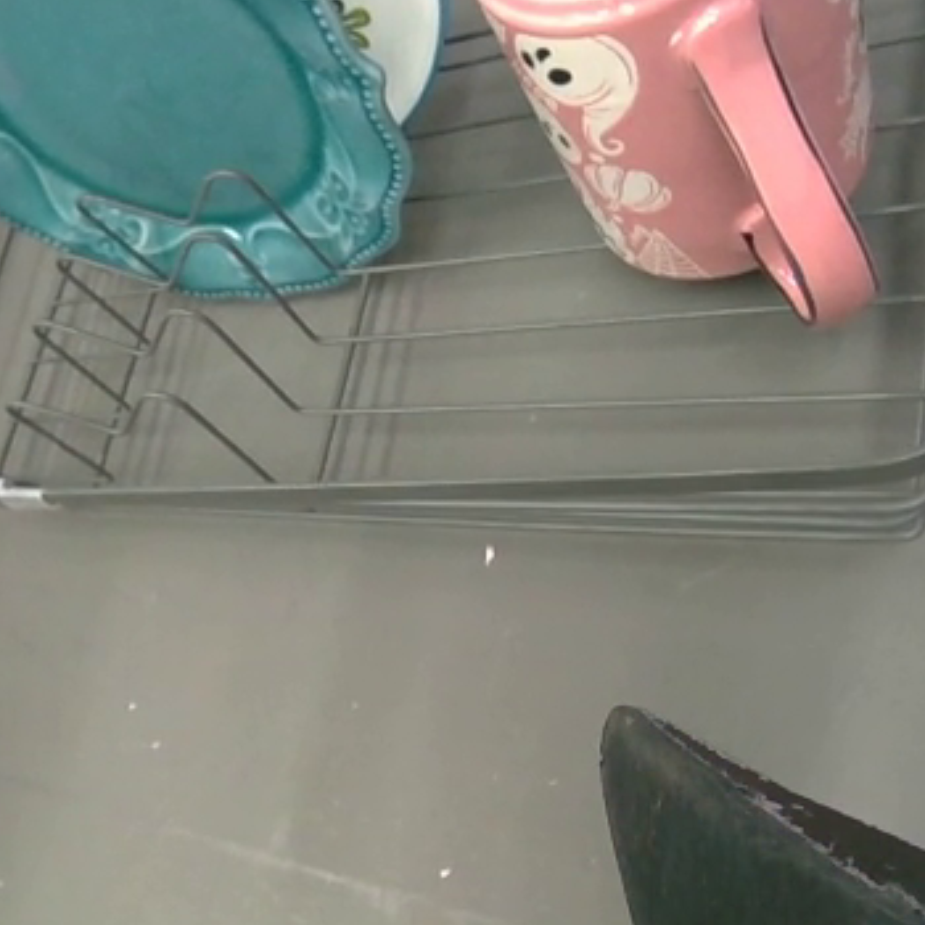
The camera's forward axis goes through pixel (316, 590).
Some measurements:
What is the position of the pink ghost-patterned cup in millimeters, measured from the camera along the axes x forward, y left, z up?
(242, -89, 121)
